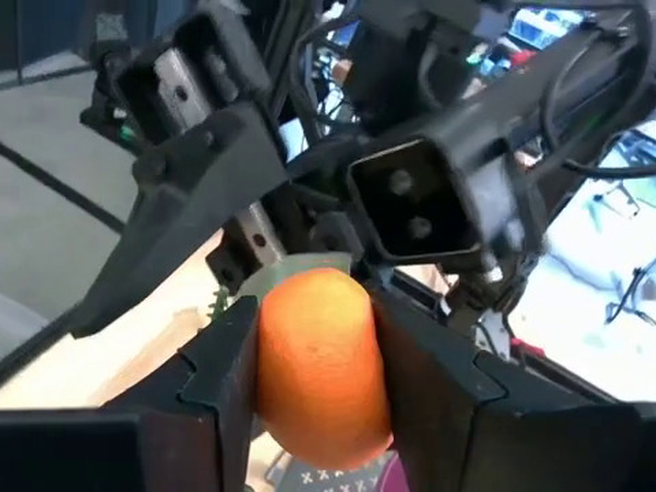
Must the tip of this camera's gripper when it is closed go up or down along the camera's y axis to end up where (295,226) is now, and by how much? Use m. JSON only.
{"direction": "up", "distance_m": 0.026}

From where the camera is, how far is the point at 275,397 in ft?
0.291

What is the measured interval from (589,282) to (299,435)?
3.353 m

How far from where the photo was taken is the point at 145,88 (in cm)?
16.6

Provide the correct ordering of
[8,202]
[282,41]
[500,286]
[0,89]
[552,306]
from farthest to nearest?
1. [552,306]
2. [0,89]
3. [8,202]
4. [500,286]
5. [282,41]

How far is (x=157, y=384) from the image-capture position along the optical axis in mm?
62

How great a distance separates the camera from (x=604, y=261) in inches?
130.10

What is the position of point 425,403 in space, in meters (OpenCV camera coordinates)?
(0.016, 0.027, 0.077)

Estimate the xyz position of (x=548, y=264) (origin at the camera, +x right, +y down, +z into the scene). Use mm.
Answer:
(1385, 116, 2968)

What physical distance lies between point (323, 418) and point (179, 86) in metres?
0.130

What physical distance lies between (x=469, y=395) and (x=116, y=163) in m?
2.241

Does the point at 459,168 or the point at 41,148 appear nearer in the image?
the point at 459,168

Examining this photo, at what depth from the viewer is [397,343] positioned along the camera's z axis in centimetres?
8.8

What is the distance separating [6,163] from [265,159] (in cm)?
207.6

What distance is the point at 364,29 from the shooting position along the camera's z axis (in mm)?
212

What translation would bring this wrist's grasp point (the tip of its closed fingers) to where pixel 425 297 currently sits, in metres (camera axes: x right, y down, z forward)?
(0.139, 0.055, 0.547)

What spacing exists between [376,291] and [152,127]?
0.375ft

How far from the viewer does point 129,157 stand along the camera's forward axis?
6.814 ft

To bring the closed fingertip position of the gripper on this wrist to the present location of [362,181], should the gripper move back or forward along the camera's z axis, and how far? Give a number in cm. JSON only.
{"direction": "forward", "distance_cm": 5.6}

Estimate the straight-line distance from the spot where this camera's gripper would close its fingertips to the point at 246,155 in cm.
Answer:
6.1

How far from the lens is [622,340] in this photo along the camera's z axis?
8.514ft

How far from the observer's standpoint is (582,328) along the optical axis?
8.353 ft

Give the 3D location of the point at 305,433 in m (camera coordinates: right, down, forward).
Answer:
(-0.005, 0.037, 0.088)

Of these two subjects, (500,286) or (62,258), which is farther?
(62,258)

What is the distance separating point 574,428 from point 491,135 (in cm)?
13.9

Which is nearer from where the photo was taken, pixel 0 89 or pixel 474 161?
pixel 474 161

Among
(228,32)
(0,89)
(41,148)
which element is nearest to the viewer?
(228,32)
